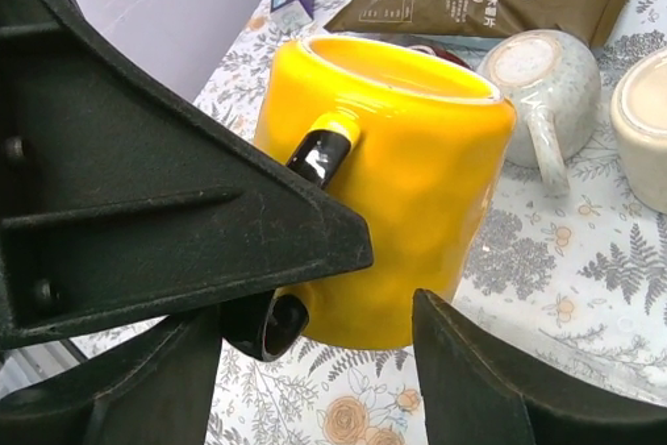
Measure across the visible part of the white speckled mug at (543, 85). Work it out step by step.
Actual size: about 10.2 cm
Opposite edges: (525, 31), (567, 159)
Size in the image = sqrt((567 - 525)^2 + (159 - 31)^2) = 135 px
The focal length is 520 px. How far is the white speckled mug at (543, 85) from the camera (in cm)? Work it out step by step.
Depth = focal length * actual size / size in the image = 520 * 10.2 / 135 = 39.3 cm
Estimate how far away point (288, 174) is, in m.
0.12
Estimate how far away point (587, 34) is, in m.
0.43
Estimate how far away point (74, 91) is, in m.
0.11
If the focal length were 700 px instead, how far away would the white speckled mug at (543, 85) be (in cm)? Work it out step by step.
Depth = focal length * actual size / size in the image = 700 * 10.2 / 135 = 52.9 cm
